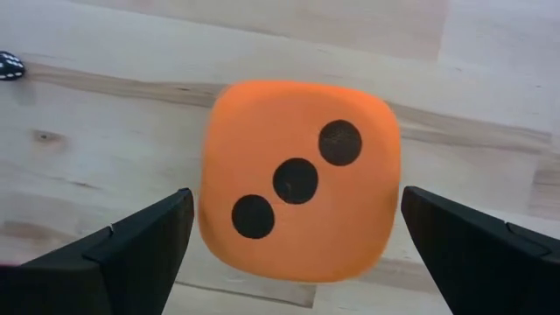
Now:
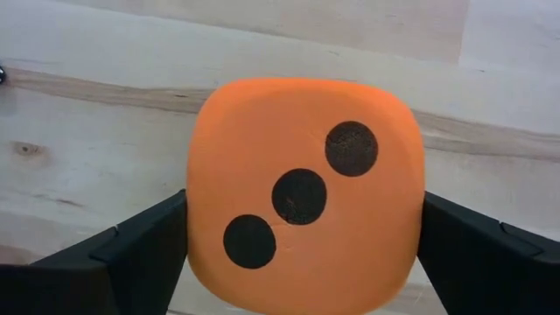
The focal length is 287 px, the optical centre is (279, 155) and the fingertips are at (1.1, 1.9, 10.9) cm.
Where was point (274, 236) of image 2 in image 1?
[273, 213]
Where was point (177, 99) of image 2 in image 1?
[181, 92]
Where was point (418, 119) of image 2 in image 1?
[401, 113]
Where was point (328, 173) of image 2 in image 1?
[320, 162]
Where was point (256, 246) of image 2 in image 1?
[259, 220]
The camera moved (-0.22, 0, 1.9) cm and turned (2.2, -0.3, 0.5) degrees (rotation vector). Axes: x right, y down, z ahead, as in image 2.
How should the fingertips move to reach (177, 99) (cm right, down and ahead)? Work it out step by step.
In image 1: (181, 92)
Lens distortion: small
Without the rotation = (181, 92) rotated by (-2.2, 0.3, -0.5) degrees = (183, 104)
Shift in x = 183 − 177 = 6 px, too small to triangulate
Depth by eye ≈ 17.1 cm
Right of the camera = (x − centre x) × depth ÷ focal length = (177 − 279) × 17.1 ÷ 287 = -6.1 cm
Down from the camera = (y − centre y) × depth ÷ focal length = (99 − 155) × 17.1 ÷ 287 = -3.3 cm
Offset = (right, down, depth) − fingertips = (-6.1, -3.3, 17.1) − (1.1, 1.9, 10.9) = (-7.2, -5.2, 6.2) cm
Would the fingertips close on that exact spot? no
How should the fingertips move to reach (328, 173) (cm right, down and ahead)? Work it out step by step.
In image 1: (320, 162)
Lens distortion: small
Without the rotation = (320, 162) rotated by (-2.2, 0.3, -0.5) degrees = (322, 173)
Shift in x = 322 − 328 = -6 px, too small to triangulate
Depth by eye ≈ 9.2 cm
Right of the camera = (x − centre x) × depth ÷ focal length = (328 − 279) × 9.2 ÷ 287 = 1.6 cm
Down from the camera = (y − centre y) × depth ÷ focal length = (173 − 155) × 9.2 ÷ 287 = 0.6 cm
Offset = (right, down, depth) − fingertips = (1.6, 0.6, 9.2) − (1.1, 1.9, 10.9) = (0.5, -1.3, -1.7) cm
Would the fingertips close on that exact spot? maybe
